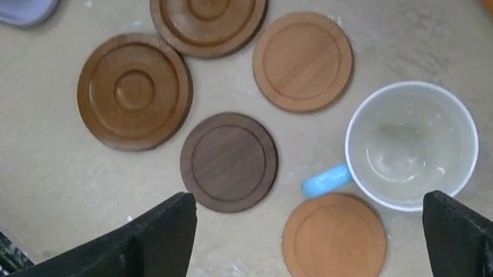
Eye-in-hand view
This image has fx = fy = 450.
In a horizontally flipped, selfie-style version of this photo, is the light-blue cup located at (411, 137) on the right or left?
left
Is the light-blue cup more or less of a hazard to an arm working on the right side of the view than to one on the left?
more
